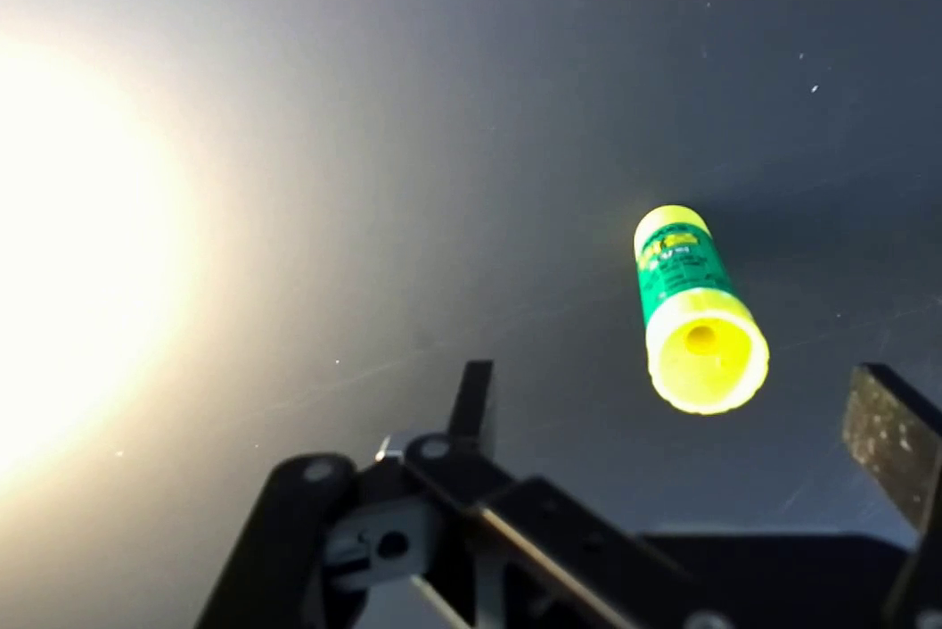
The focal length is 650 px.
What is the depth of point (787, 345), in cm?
29.1
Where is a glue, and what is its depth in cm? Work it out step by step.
Pixel: (706, 346)
Endpoints: (645, 334), (733, 289)
Apparent span = √((733 − 645)² + (334 − 289)²) = 99 px
Physical span ≈ 2.7 cm
Depth = focal length × physical span ÷ apparent span = 650 × 2.7 ÷ 99 = 17.7 cm
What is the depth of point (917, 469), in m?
0.130
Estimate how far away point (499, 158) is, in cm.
26.9
